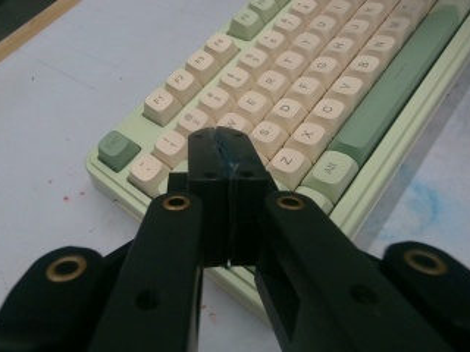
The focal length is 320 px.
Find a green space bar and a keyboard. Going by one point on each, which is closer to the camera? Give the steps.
Green space bar: pixel (359, 135), depth ≈ 15.1 cm
Keyboard: pixel (322, 75), depth ≈ 17.7 cm
Comparison: 15.1 < 17.7
Closer to the camera: green space bar
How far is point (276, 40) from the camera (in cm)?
19.7
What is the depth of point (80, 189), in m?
0.216
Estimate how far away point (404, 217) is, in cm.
15.3
